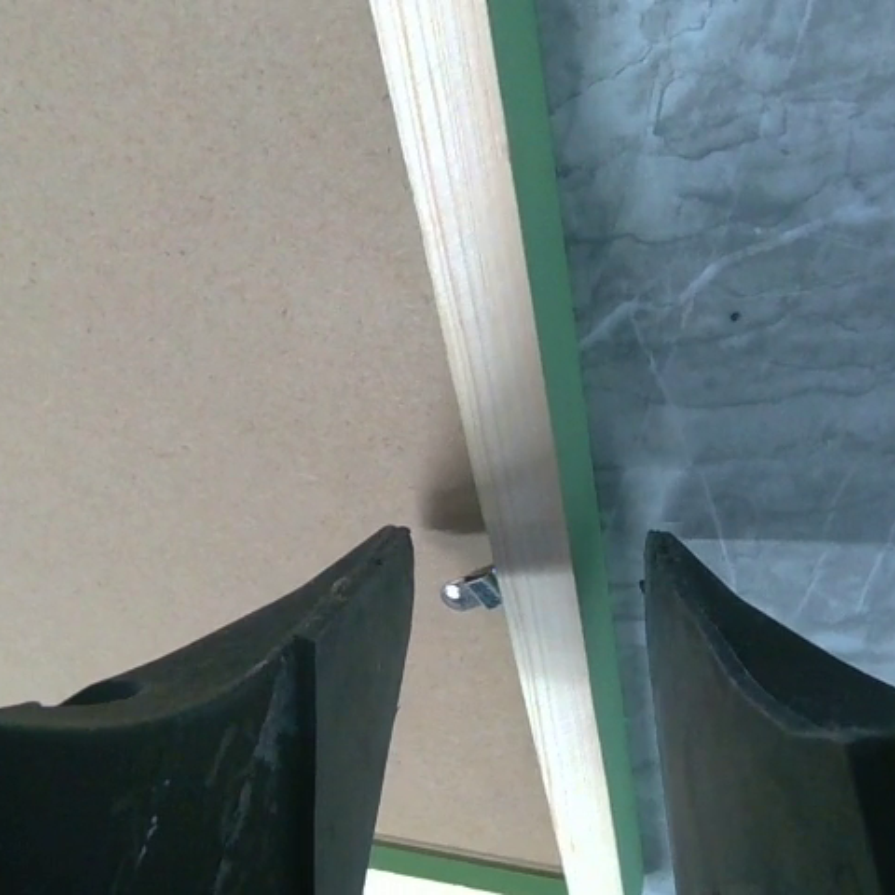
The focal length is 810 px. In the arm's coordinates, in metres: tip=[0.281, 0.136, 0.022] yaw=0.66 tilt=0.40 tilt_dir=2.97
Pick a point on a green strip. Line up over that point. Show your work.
Green strip: pixel (517, 55)
Where the gripper would land: (526, 545)
Error right in the picture ~ -0.001 m
Error up in the picture ~ 0.082 m
Picture right, in the arm's axes = (cos(yaw), sin(yaw)) = (cos(0.66), sin(0.66)) = (0.790, 0.613)
Picture up, in the arm's axes = (-sin(yaw), cos(yaw)) = (-0.613, 0.790)
Move = error right * picture right + error up * picture up = -0.001 * (0.790, 0.613) + 0.082 * (-0.613, 0.790) = (-0.051, 0.064) m
Goal = tip + move = (0.281, 0.136) + (-0.051, 0.064) = (0.230, 0.200) m
Distance to move = sqrt((-0.051)**2 + 0.064**2) = 0.082 m
Lined up to begin with (within 0.02 m)? 0.082 >= 0.02, so no
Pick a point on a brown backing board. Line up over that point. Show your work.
Brown backing board: pixel (105, 409)
Where the gripper would land: (526, 545)
Error right in the picture ~ -0.099 m
Error up in the picture ~ 0.008 m
Picture right, in the arm's axes = (cos(yaw), sin(yaw)) = (cos(0.66), sin(0.66)) = (0.790, 0.613)
Picture up, in the arm's axes = (-sin(yaw), cos(yaw)) = (-0.613, 0.790)
Move = error right * picture right + error up * picture up = -0.099 * (0.790, 0.613) + 0.008 * (-0.613, 0.790) = (-0.083, -0.054) m
Goal = tip + move = (0.281, 0.136) + (-0.083, -0.054) = (0.198, 0.082) m
Distance to move = sqrt((-0.083)**2 + (-0.054)**2) = 0.099 m
Lined up to begin with (within 0.02 m)? 0.099 >= 0.02, so no
